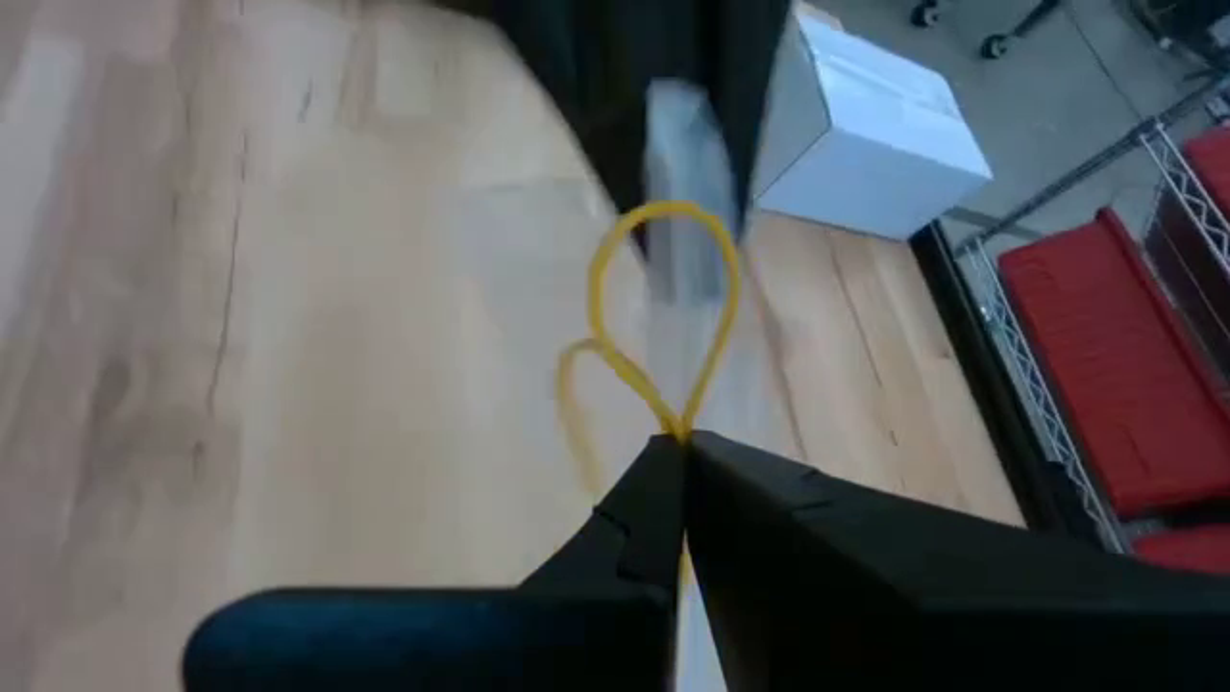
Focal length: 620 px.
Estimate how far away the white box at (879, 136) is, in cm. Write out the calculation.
Real size ≈ 12.3 cm
Edge pixels: (858, 229), (898, 56)
Size in pixels = √((898 - 858)² + (229 - 56)²) = 178 px
Distance from the camera = focal length · real size / size in pixels = 620 · 12.3 / 178 = 42.8 cm
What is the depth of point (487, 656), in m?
0.035
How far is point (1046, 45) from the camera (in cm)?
379.1
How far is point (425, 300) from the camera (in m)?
0.278
